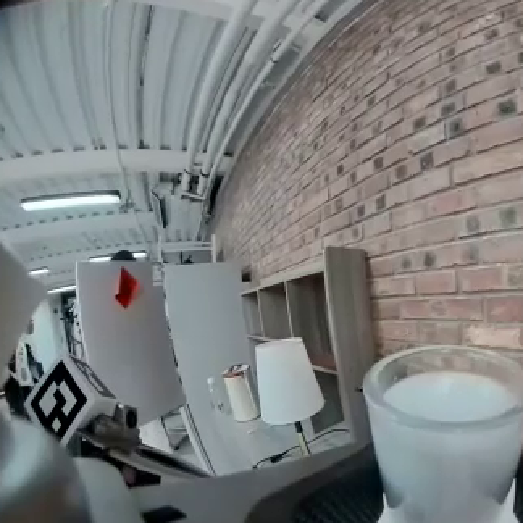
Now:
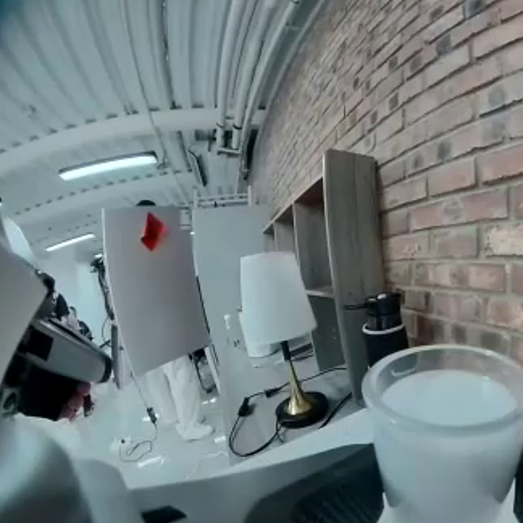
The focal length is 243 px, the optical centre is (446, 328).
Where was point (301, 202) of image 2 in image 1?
[293, 282]
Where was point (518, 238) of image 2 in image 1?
[491, 335]
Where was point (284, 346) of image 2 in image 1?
[298, 425]
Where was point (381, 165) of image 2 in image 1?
[371, 257]
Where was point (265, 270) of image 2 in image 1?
[282, 359]
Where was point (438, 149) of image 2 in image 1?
[424, 257]
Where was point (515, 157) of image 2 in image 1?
[487, 277]
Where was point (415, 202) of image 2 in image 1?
[405, 296]
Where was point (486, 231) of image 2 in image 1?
[466, 327]
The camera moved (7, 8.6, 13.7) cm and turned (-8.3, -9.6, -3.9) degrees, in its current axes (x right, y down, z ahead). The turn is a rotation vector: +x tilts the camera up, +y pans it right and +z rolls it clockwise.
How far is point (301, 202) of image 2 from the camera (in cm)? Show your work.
In image 1: (293, 282)
Lens distortion: too large to triangulate
Estimated depth ~ 61.4 cm
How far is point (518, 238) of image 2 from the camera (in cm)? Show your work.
In image 1: (491, 335)
Lens distortion: too large to triangulate
Estimated depth ~ 34.1 cm
